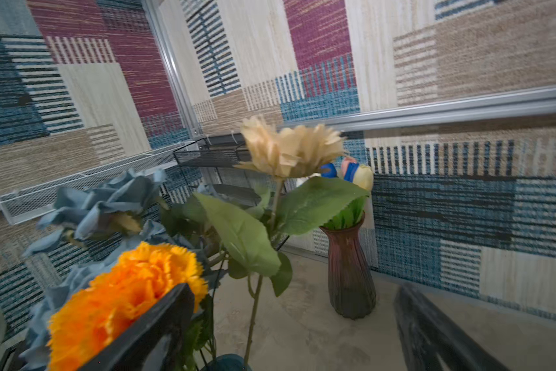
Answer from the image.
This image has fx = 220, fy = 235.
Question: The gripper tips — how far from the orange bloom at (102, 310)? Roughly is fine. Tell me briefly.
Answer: Looks like 9 cm.

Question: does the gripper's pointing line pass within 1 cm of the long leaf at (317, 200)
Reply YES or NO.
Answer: NO

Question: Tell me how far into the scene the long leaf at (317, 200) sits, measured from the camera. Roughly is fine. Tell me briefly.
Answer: Estimated at 20 cm.

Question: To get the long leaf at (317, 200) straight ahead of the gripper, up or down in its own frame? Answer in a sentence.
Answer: Go down.

